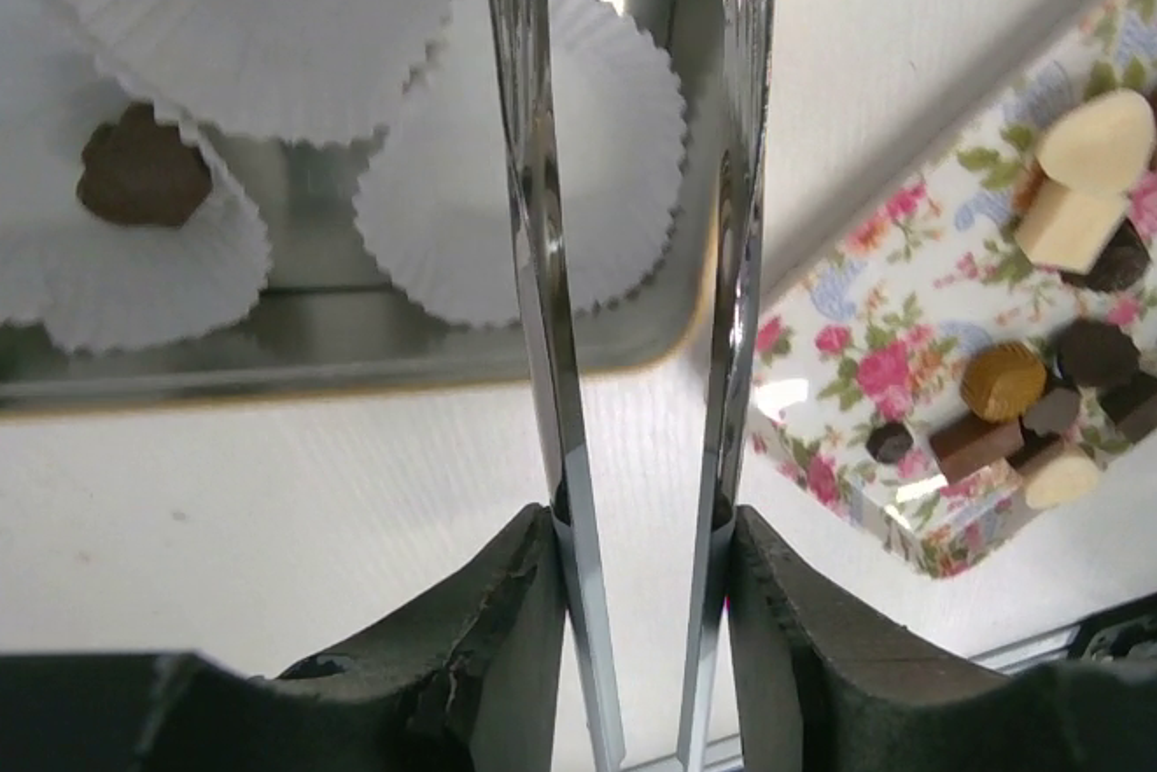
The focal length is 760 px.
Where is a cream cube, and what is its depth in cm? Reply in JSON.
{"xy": [1070, 223], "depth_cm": 24.8}
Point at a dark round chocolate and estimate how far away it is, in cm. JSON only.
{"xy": [1096, 347], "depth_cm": 29.9}
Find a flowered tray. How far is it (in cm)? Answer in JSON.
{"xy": [926, 289], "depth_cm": 27.3}
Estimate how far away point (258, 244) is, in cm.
18.1
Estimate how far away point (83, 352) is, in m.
0.175
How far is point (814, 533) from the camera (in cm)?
35.3
